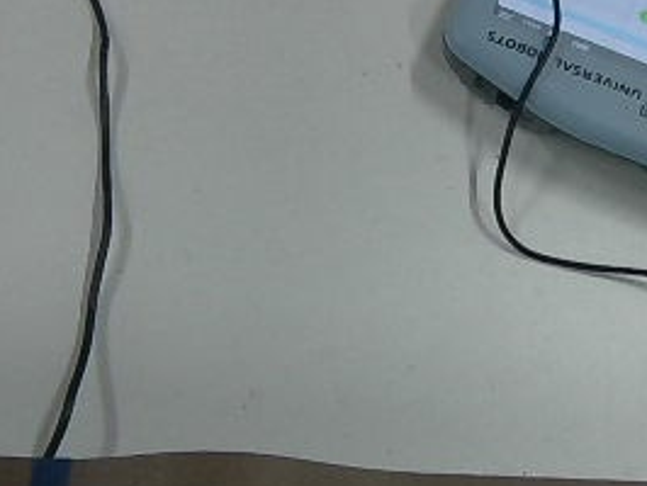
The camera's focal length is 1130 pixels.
The estimated depth of the spot at pixel <103, 205> from the camera is 0.50 m.
The estimated depth of the spot at pixel <307, 263> from the camera is 0.50 m.
Given the spot at pixel <283, 83> and the spot at pixel <341, 453>, the farther one from the lens is the spot at pixel <283, 83>.
In the real scene, the spot at pixel <98, 385> and the spot at pixel <341, 453> are separated by 0.10 m, point to point.
Looking through the camera, the spot at pixel <402, 219> is about 0.52 m away.
The camera is separated from the spot at pixel <110, 64> by 0.54 m.
Seen from the camera, the spot at pixel <98, 385> lies at a depth of 0.46 m.
Taking depth into account, the spot at pixel <402, 219> and the spot at pixel <283, 83> are 0.09 m apart.
